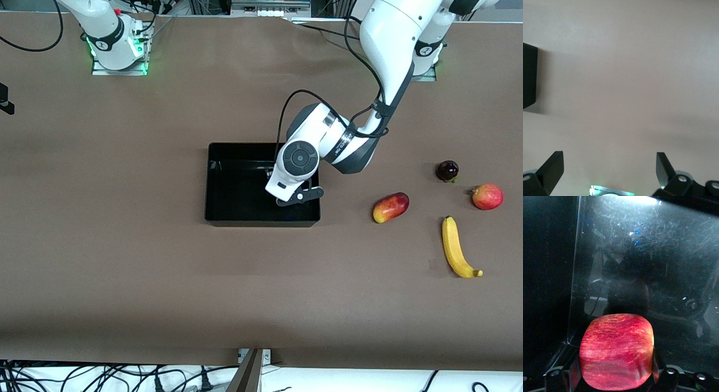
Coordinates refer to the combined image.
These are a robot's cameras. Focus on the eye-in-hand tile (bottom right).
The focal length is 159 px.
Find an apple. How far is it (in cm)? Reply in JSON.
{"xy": [617, 350], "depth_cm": 12.5}
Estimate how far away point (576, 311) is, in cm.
20.9
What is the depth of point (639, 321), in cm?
14.8
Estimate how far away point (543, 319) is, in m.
0.152
